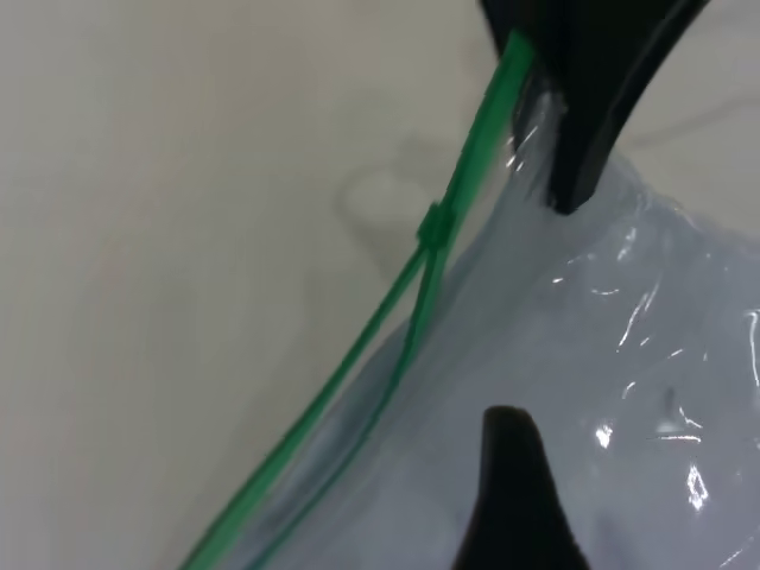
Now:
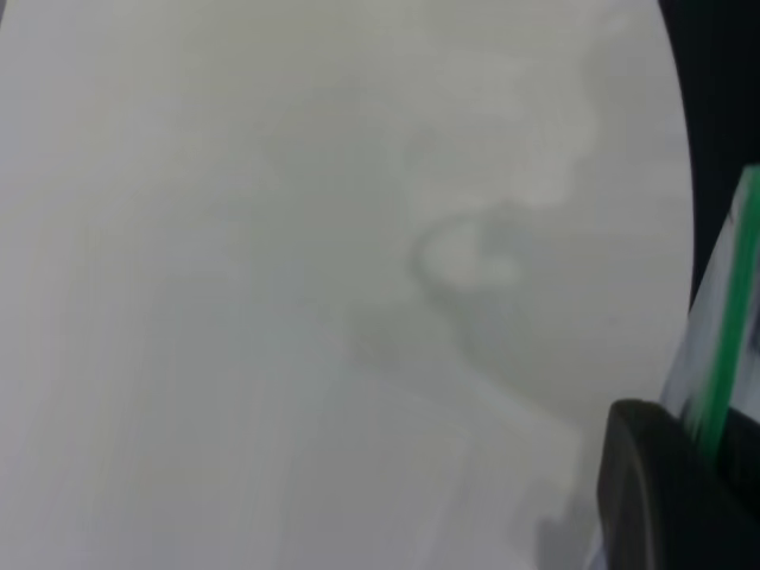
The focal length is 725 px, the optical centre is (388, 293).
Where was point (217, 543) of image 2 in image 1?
[180, 491]
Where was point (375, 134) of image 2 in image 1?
[294, 139]
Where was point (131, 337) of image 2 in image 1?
[89, 326]
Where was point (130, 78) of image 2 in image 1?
[68, 95]
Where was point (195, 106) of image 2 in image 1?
[130, 119]
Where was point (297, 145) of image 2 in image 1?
[225, 151]
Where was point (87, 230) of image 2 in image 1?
[40, 234]
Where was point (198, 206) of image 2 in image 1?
[141, 207]
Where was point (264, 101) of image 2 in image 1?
[193, 113]
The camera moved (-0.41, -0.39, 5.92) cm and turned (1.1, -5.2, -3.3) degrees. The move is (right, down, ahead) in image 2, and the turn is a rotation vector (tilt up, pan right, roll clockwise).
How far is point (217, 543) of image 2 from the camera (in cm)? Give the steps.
Same point in image 1: (180, 491)
Lens distortion: small
With the camera's turn undone = (180, 491) rotated by (-1.1, 5.2, 3.3) degrees = (238, 491)
Disparity in y = 491 − 543 = -52 px
Pixels from centre = 491 − 293 = 198 px
Depth = (focal length × move down − pixels from centre × move ahead) ÷ disparity = (725 × (-0.39) − 198 × 5.92) ÷ (-52) = (-282.75 − 1172.16) ÷ (-52) = -1454.91 ÷ (-52) = 28.0 cm
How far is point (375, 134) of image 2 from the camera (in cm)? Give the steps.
Same point in image 1: (294, 139)
Lens distortion: small
With the camera's turn undone = (294, 139) rotated by (-1.1, 5.2, 3.3) degrees = (369, 151)
Disparity in y = 151 − 134 = 17 px
Pixels from centre = 151 − 293 = -142 px
Depth = (focal length × move down − pixels from centre × move ahead) ÷ disparity = (725 × (-0.39) − (-142) × 5.92) ÷ 17 = (-282.75 − (-840.64)) ÷ 17 = 557.89 ÷ 17 = 32.8 cm
